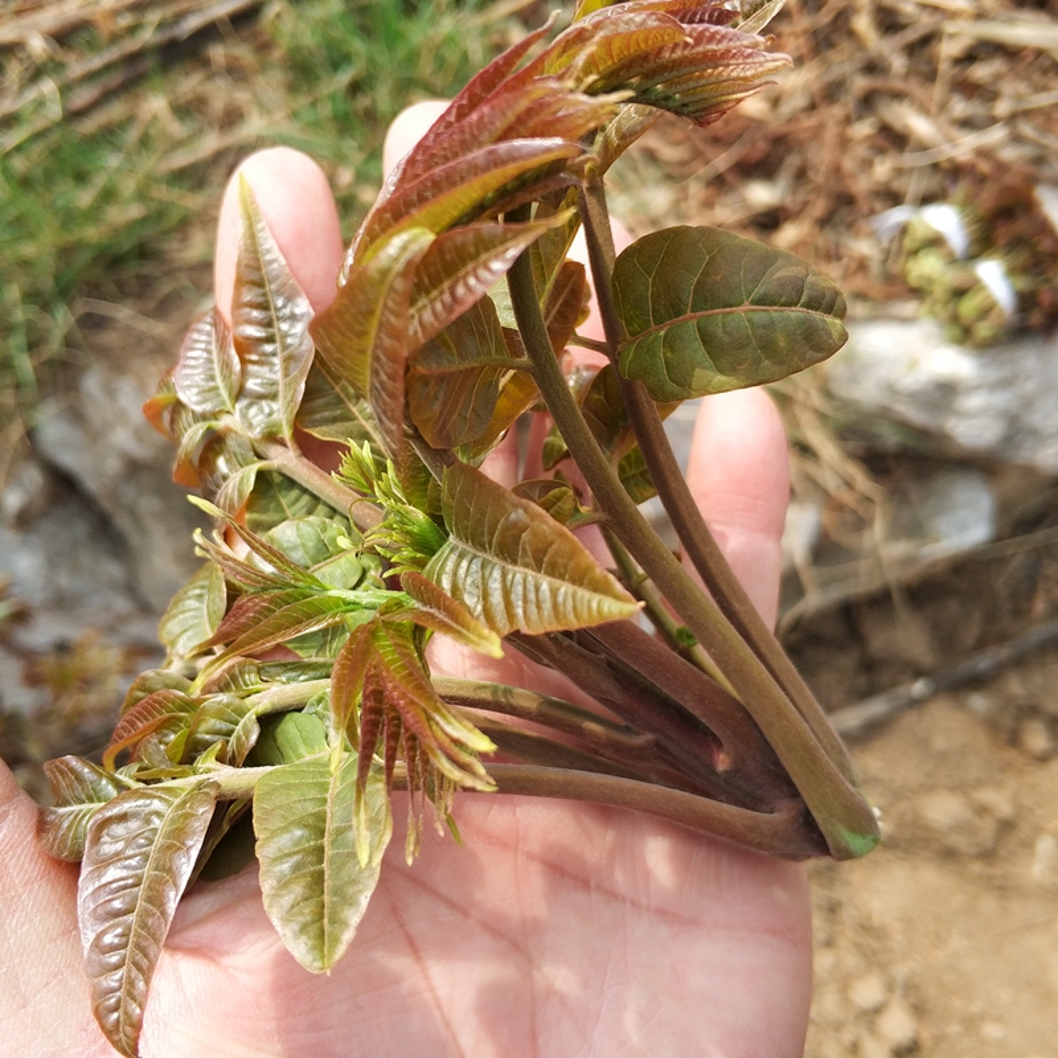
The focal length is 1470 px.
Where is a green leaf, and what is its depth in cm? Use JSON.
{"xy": [269, 328], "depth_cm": 22.2}
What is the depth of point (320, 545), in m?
0.215
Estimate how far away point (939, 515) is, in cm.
33.2
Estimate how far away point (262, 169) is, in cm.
25.0
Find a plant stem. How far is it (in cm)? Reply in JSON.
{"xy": [683, 589], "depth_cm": 19.7}
